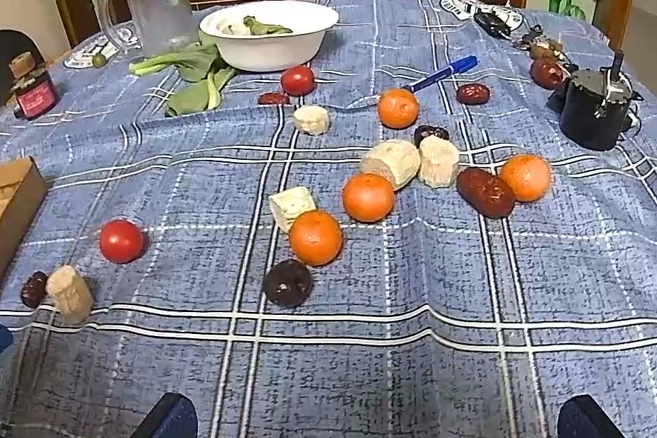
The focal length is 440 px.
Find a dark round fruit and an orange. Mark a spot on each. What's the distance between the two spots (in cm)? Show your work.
Dark round fruit: pixel (287, 284), depth ~ 23.3 cm
Orange: pixel (315, 233), depth ~ 24.4 cm
Difference in the image plane ~ 3.2 cm
Depth difference = 24.4 - 23.3 = 1.1 cm
Total distance = sqrt(difference in the image plane**2 + depth difference**2) = sqrt(3.2**2 + 1.1**2) = 3.4 cm
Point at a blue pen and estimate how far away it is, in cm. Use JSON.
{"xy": [464, 64], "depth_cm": 42.1}
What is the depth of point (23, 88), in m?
0.385
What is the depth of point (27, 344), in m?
0.218
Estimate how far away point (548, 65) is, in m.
0.390
